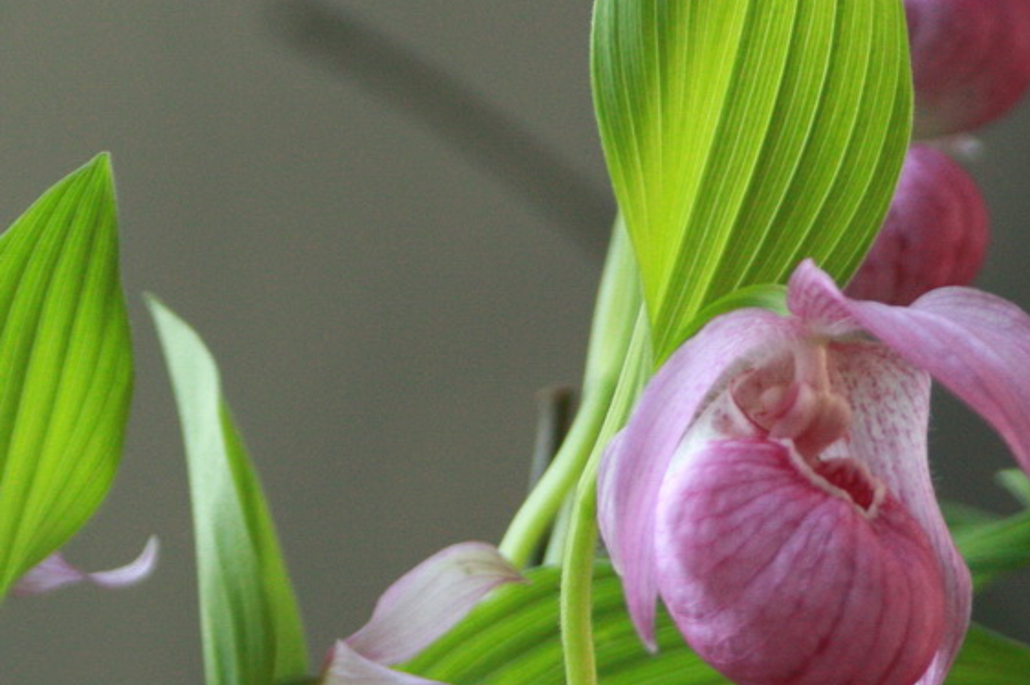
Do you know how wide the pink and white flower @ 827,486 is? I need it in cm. 6.9
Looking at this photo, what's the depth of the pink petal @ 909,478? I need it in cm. 37.1
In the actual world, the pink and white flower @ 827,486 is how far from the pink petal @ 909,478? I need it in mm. 26
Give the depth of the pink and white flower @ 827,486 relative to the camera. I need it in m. 0.349
